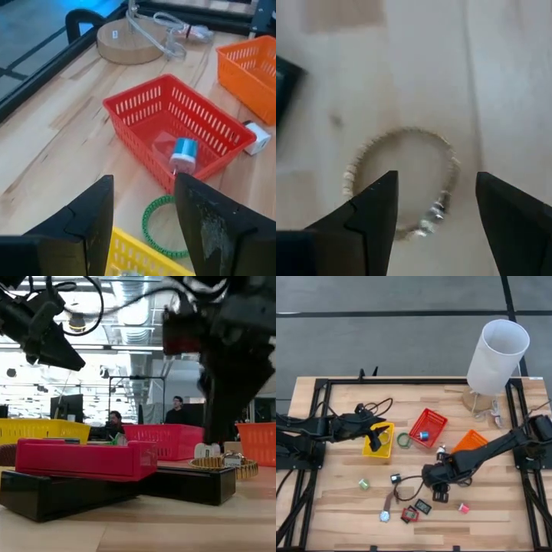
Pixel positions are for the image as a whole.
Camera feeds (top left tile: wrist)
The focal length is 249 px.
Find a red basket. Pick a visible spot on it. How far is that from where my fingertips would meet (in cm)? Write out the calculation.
Where the fingertips would meet: at (147, 183), depth ≈ 11.0 cm
Red basket: at (179, 126), depth ≈ 35.7 cm
Forward = object depth - fingertip depth = 35.7 - 11.0 = 24.7 cm
Right of the fingertips ≈ 6.9 cm
Down from the fingertips ≈ -3.9 cm
Straight-line distance = √(forward² + right² + down²) = √(24.7² + 6.9² + (-3.9)²) = 25.9 cm
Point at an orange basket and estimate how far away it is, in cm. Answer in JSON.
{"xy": [272, 65], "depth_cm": 42.0}
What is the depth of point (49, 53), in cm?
227.4
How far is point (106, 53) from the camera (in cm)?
48.4
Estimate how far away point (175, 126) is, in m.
0.36
